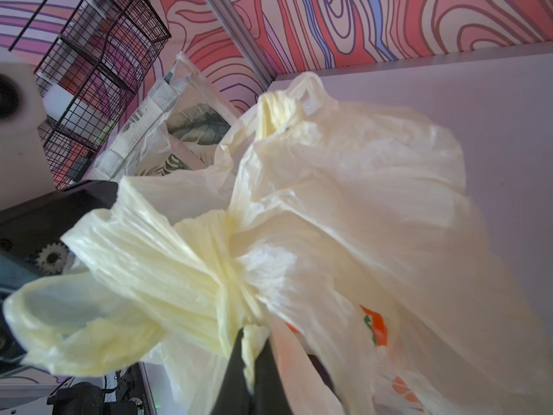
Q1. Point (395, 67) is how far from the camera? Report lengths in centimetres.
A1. Roughly 45.0 cm from the viewpoint.

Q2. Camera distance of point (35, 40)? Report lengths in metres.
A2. Looks like 0.373 m.

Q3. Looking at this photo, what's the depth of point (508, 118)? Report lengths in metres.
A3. 0.303 m or so.

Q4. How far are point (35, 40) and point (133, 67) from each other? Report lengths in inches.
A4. They're about 6.4 in apart.

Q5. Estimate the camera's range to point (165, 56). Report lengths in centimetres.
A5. Point (165, 56) sits about 52.5 cm away.

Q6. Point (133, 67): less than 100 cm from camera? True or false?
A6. True

